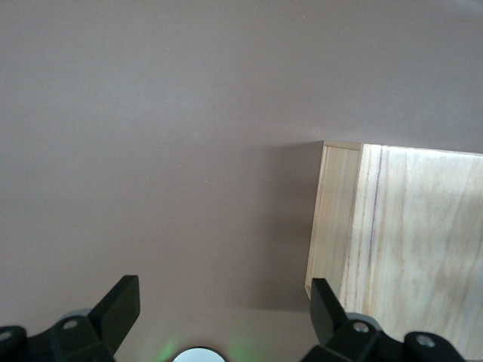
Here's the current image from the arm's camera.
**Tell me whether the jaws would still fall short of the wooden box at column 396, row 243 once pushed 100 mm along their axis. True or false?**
true

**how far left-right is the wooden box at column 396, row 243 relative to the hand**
24.7 cm right

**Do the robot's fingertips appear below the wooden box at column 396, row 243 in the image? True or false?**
true

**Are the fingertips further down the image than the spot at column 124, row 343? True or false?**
false

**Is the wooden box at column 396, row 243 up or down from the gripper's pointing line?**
down

